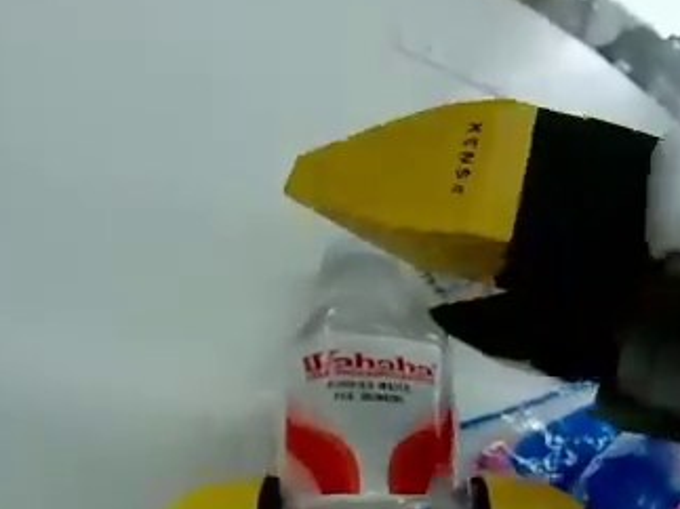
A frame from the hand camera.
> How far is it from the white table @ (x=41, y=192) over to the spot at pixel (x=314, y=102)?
about 17.6 cm
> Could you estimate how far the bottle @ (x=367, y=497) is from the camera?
about 8.8 cm
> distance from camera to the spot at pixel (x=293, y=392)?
about 10.8 cm
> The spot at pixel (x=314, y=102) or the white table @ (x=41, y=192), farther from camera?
the spot at pixel (x=314, y=102)
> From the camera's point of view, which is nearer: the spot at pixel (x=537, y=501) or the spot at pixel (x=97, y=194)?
the spot at pixel (x=537, y=501)
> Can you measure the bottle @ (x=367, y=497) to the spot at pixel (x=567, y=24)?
about 323.0 cm
